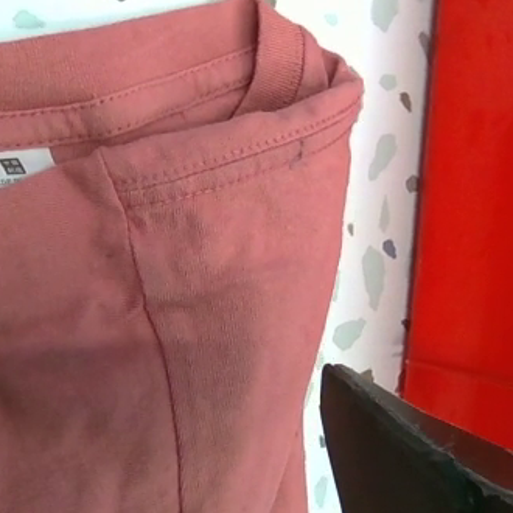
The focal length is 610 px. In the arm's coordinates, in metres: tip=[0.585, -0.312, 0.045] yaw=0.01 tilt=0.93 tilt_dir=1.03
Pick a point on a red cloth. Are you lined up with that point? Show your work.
Red cloth: at (131, 297)
Spot straight below the gripper: (110, 363)
Offset right in the picture ≈ 0.006 m
Offset up in the picture ≈ 0.017 m
Picture right, in the arm's axes = (cos(yaw), sin(yaw)) = (cos(0.01), sin(0.01)) = (1.000, 0.010)
Picture up, in the arm's axes = (-sin(yaw), cos(yaw)) = (-0.010, 1.000)
Move = offset right · picture right + offset up · picture up = 0.006 · (1.000, 0.010) + 0.017 · (-0.010, 1.000) = (0.006, 0.017) m
Goal = tip + move = (0.585, -0.312) + (0.006, 0.017) = (0.591, -0.295) m
Length of the move = √(0.006² + 0.017²) = 0.018 m
Lined up (within 0.02 m)? 0.018 < 0.02, so yes
